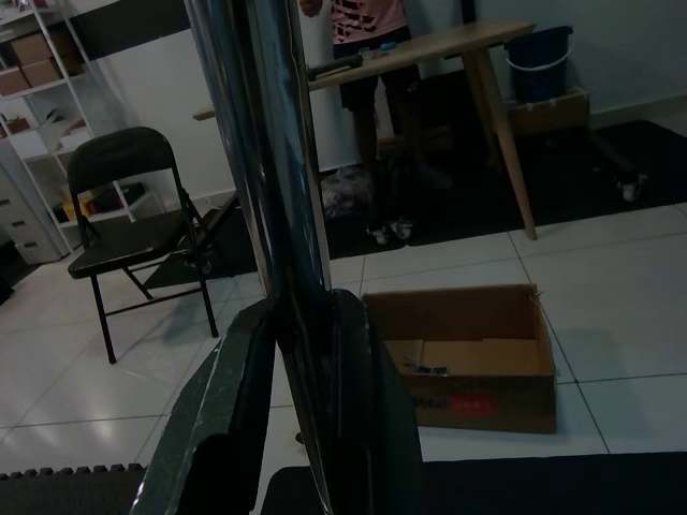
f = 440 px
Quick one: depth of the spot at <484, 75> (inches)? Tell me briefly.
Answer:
Somewhere near 52.5 inches.
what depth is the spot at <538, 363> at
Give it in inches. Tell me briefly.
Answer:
Its depth is about 41.5 inches.
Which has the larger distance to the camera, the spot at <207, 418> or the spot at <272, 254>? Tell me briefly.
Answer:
The spot at <272, 254>, I'd say.
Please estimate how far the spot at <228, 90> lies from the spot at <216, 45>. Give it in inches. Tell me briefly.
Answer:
About 0.3 inches.
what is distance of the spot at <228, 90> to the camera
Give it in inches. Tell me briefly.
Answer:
Roughly 3.3 inches from the viewpoint.
